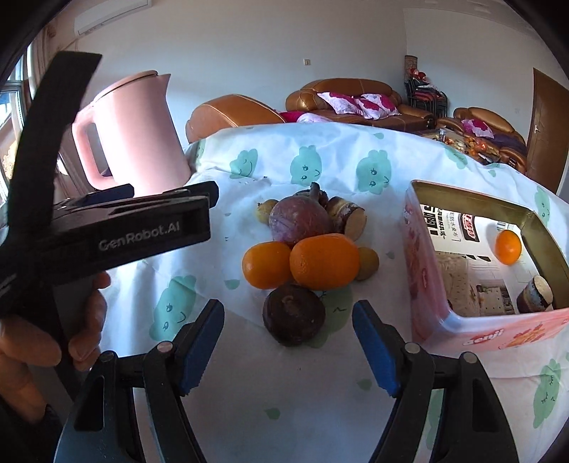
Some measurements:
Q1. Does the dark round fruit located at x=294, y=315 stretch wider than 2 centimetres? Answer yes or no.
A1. yes

